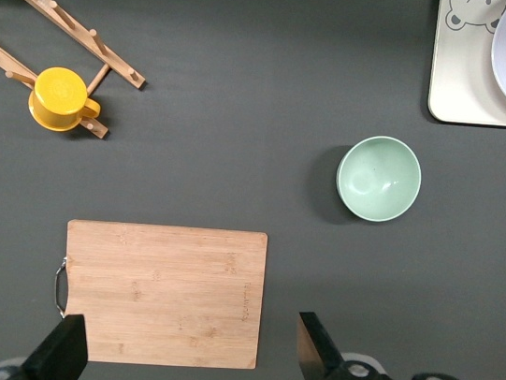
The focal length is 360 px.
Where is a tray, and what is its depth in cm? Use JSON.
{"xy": [466, 95], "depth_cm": 61.8}
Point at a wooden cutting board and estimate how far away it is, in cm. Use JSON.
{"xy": [168, 296], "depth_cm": 61.4}
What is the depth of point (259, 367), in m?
0.641
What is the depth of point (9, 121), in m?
0.590
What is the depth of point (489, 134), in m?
0.630
